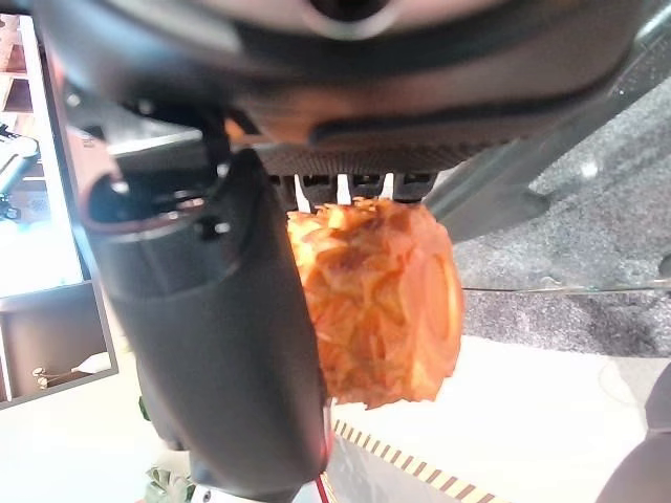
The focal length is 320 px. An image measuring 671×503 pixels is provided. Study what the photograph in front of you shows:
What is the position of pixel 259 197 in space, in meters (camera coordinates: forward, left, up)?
(0.060, 0.014, 0.012)

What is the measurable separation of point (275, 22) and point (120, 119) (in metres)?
0.028

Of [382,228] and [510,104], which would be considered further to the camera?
[382,228]

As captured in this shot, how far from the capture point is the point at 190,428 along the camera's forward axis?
64 millimetres

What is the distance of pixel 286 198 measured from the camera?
128 mm

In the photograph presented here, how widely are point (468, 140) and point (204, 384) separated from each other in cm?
7.3

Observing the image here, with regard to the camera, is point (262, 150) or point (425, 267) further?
point (425, 267)

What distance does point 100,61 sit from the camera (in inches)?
1.74

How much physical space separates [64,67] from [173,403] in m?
0.059

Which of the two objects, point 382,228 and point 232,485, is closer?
point 232,485

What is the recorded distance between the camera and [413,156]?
79 mm

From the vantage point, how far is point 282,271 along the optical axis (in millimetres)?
67

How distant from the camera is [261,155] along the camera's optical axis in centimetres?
7.7

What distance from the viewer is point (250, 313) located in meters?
0.060

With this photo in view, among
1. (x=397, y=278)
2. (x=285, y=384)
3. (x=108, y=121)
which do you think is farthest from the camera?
(x=397, y=278)

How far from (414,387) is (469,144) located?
73 mm

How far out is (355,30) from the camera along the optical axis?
47mm

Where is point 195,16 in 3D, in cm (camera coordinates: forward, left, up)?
(4.2, 1.8, 3.3)

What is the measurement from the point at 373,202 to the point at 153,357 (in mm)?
94

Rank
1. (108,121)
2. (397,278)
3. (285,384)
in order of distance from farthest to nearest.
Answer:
1. (397,278)
2. (285,384)
3. (108,121)

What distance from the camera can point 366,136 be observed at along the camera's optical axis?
0.211 feet

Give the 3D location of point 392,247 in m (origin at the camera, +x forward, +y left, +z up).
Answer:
(0.113, -0.021, 0.005)
